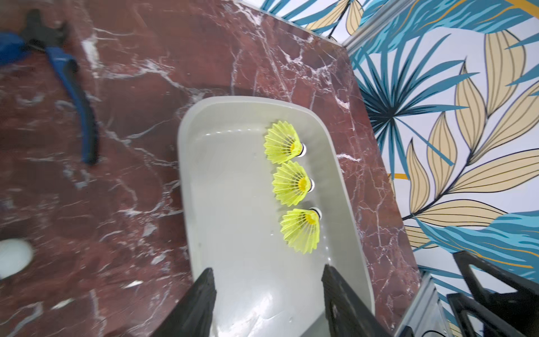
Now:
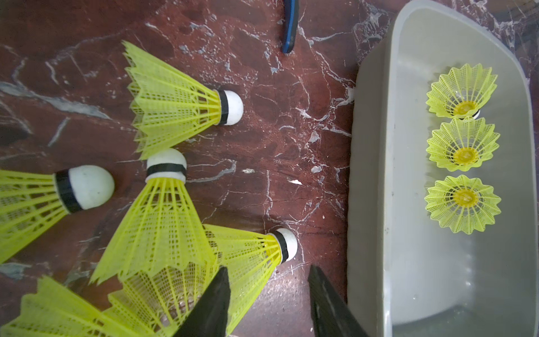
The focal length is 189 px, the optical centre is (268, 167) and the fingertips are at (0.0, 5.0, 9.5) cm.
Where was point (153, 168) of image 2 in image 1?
out of view
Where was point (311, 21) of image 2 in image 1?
[123, 122]
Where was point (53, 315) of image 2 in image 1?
out of view
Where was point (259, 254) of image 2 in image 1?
out of view
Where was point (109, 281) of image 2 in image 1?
out of view
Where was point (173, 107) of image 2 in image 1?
out of view
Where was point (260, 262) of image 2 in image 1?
out of view
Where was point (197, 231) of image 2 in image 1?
out of view
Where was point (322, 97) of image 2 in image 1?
[151, 188]
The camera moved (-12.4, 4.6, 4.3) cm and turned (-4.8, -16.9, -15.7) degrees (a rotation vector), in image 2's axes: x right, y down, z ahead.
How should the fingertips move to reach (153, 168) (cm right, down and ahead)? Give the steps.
Match in image 1: out of view, so can't triangulate
Depth ~ 12.6 cm
Right of the camera = (x - centre x) * depth / focal length = (153 - 268) * 12.6 / 189 = -7.7 cm
Down from the camera = (y - centre y) * depth / focal length = (168 - 167) * 12.6 / 189 = 0.1 cm
Offset = (right, down, depth) - fingertips = (-7.7, 0.1, 12.6) - (0.0, 5.0, 9.5) = (-7.7, -4.9, 3.1) cm
Between the fingers? no
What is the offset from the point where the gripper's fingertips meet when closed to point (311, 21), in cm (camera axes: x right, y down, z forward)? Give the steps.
Match in image 1: (123, 122)
Lens distortion: small
Without the rotation = (123, 122) rotated by (4.8, 16.9, 15.7) degrees = (210, 87)
Disparity in x = 210 - 311 = -101 px
Pixels from centre = 210 - 268 = -58 px
Depth = (focal length * move right - pixels from centre * move ahead) / disparity = (189 * (-12.4) - (-58) * 4.3) / (-101) = (-2343.6 - (-249.4)) / (-101) = -2094.2 / (-101) = 20.7 cm
Right of the camera ~ 4.7 cm
Down from the camera ~ -15.0 cm
Offset = (right, down, depth) - fingertips = (4.7, -15.0, 20.7) - (0.0, 5.0, 9.5) = (4.7, -20.0, 11.2) cm
Between the fingers? no
